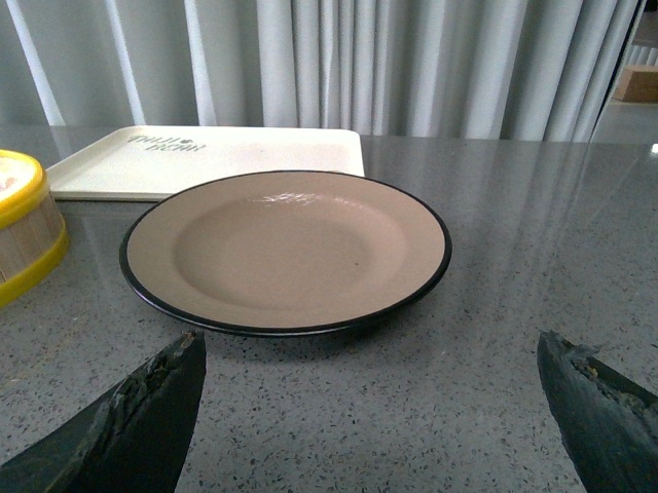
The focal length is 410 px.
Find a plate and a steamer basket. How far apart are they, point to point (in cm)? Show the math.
Plate: pixel (275, 252), depth ≈ 32.1 cm
Steamer basket: pixel (33, 231), depth ≈ 30.6 cm
Offset in the image plane ≈ 18.1 cm
Depth offset = 32.1 - 30.6 = 1.5 cm
Total distance = √(offset in the image plane² + depth offset²) = √(18.1² + 1.5²) = 18.2 cm
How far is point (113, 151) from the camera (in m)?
0.59
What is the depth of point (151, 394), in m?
0.08
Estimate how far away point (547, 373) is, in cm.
9.5
